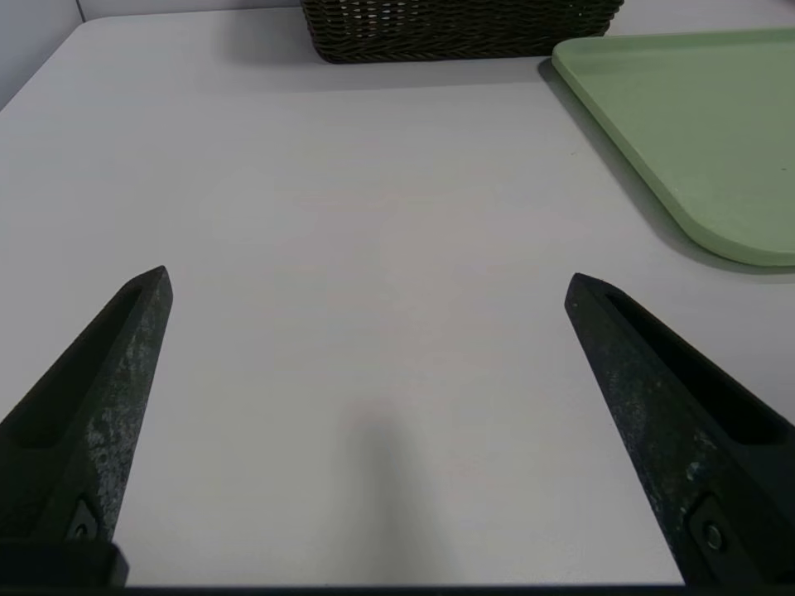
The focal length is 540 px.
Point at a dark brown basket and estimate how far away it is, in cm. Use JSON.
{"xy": [365, 30], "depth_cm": 41.3}
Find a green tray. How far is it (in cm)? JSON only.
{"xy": [722, 108], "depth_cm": 34.7}
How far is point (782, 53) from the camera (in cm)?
40.3
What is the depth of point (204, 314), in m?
0.240
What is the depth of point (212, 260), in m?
0.267
